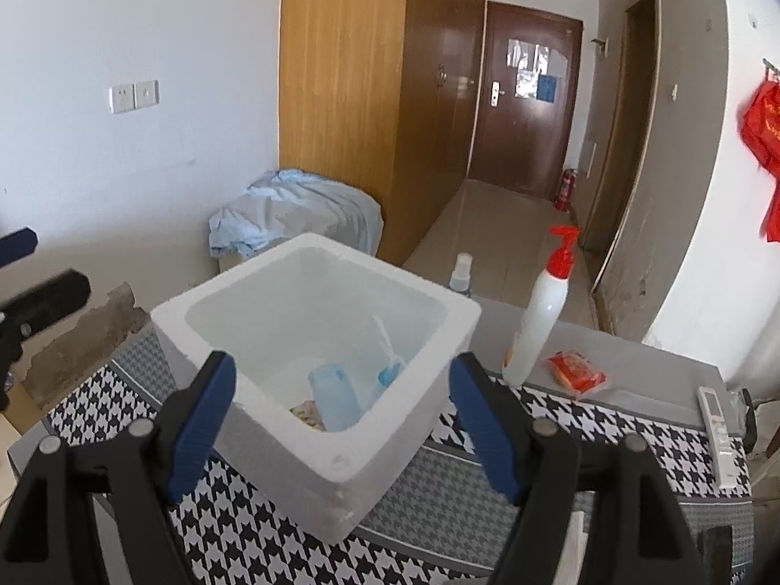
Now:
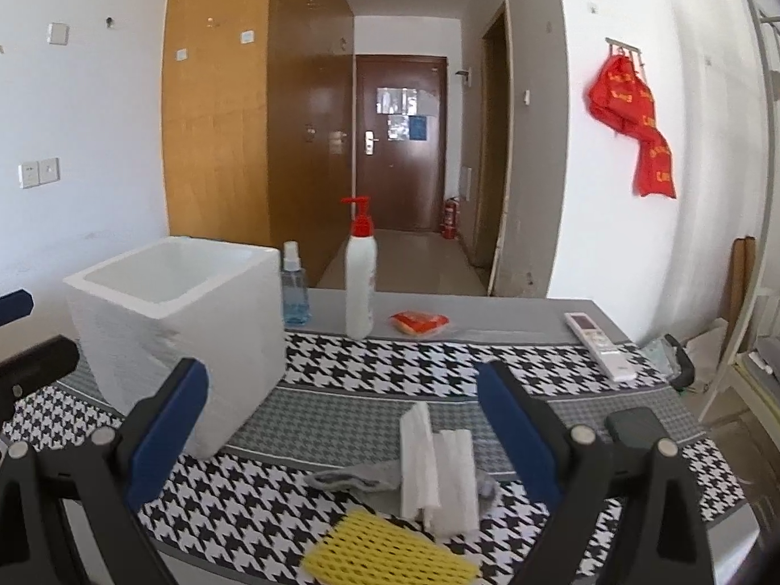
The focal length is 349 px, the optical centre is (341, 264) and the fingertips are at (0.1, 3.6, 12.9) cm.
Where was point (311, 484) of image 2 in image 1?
out of view
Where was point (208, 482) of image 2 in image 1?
[332, 571]
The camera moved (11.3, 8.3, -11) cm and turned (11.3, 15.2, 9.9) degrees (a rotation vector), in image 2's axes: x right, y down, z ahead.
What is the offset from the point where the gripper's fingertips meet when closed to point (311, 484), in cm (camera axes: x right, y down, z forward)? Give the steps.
In image 1: out of view, so can't triangulate
Estimated depth ≈ 24.9 cm
Right of the camera ≈ -2.6 cm
Down from the camera ≈ 18.4 cm
From the fingertips = (right, down, depth) - fingertips = (-2.6, 18.4, 24.9) - (0.1, 3.6, 12.9) = (-2.7, 14.8, 12.0) cm
Between the fingers? no
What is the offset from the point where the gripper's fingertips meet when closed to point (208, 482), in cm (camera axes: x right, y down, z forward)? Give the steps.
In image 1: (332, 571)
Lens distortion: too large to triangulate
Estimated depth ≈ 25.2 cm
Right of the camera ≈ -12.0 cm
Down from the camera ≈ 19.6 cm
From the fingertips = (right, down, depth) - fingertips = (-12.0, 19.6, 25.2) - (0.1, 3.6, 12.9) = (-12.1, 16.0, 12.3) cm
Between the fingers? no
